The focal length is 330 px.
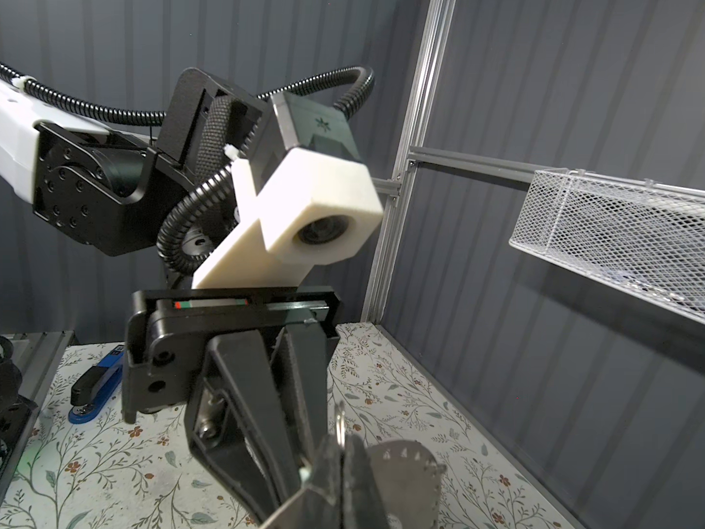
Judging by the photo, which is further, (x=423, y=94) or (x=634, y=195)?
(x=423, y=94)

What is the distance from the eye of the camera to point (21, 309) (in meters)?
0.613

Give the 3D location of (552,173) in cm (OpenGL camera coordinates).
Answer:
(28.4, 12.1, -47.6)

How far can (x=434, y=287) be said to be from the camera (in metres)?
0.818

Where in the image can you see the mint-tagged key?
(307, 471)

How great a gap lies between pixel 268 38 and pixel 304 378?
717 mm

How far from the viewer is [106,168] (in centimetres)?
19.7

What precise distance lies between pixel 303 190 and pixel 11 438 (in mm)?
606

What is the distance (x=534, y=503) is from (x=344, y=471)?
1.997 ft

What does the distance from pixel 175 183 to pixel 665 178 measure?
580 millimetres

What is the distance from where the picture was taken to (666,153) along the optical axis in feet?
1.457

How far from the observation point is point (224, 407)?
0.462ft

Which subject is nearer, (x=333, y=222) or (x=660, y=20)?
(x=333, y=222)

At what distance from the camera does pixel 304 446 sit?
122 mm

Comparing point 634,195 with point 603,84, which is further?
point 603,84

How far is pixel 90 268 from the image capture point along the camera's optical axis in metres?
0.641

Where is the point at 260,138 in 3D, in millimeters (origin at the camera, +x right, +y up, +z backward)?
(-32, 41, -112)

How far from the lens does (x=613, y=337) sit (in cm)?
49.5
